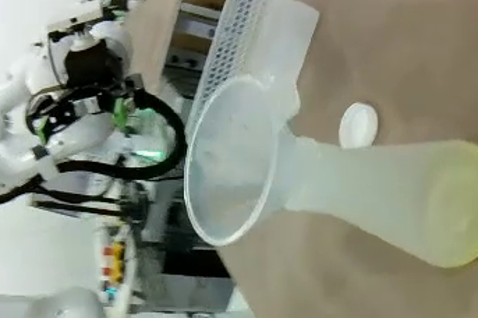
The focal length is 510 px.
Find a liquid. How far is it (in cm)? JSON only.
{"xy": [464, 201], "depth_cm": 35.3}
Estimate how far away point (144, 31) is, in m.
1.95
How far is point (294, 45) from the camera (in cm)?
66.2
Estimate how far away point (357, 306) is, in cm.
51.6
